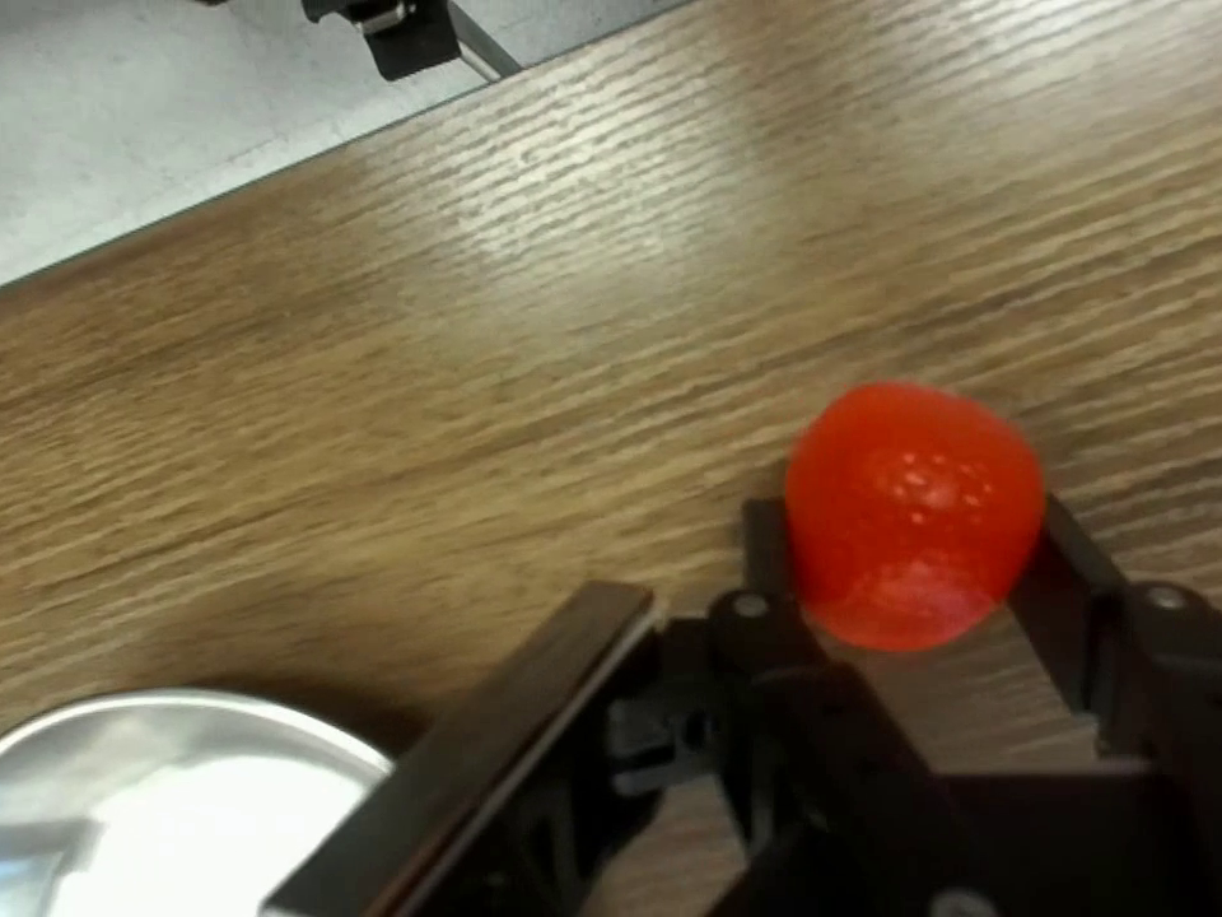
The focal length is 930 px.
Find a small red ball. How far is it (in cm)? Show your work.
Position in the image: (914, 516)
Opposite edges: (915, 385), (915, 650)
Apparent size = 650 - 385 = 265 px
Physical size: about 4.4 cm
Distance = focal length * physical size / apparent size = 930 * 4.4 / 265 = 15.4 cm
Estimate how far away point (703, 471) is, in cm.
18.4
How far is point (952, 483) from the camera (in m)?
0.145
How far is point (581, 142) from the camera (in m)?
0.178
